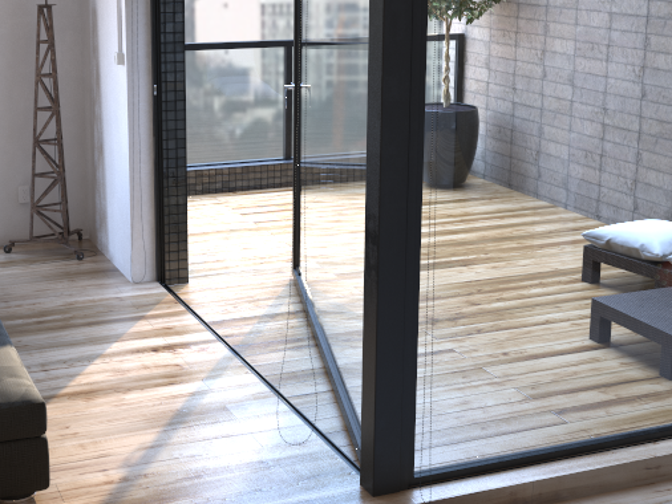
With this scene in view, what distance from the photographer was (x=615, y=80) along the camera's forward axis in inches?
156

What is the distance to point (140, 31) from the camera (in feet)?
19.0

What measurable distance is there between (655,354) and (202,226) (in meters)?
3.73

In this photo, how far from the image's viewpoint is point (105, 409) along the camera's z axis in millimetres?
4542

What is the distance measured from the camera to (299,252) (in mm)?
6161

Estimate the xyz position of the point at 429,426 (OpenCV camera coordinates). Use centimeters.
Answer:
(31, 58, 399)

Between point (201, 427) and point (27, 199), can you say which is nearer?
point (201, 427)

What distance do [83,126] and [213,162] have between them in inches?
67.0

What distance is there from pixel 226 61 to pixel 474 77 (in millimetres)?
4749

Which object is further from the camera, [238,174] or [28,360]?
[238,174]

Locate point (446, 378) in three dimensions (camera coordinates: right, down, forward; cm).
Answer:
(37, 42, 397)

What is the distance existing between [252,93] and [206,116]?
1.25 ft

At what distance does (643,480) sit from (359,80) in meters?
1.73

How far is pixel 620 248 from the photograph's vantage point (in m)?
4.14

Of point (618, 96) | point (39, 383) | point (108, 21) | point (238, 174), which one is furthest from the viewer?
point (238, 174)

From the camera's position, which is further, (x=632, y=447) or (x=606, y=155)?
(x=632, y=447)

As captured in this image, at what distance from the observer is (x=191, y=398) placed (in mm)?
4664

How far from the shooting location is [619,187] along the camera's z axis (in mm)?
4073

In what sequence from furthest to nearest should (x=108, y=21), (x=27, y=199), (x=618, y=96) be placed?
(x=27, y=199) > (x=108, y=21) > (x=618, y=96)

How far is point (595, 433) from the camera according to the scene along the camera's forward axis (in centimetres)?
430

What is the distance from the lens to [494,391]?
406 cm

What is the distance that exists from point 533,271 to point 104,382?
6.08 feet

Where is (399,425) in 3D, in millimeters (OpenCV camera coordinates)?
(202, 561, 3882)
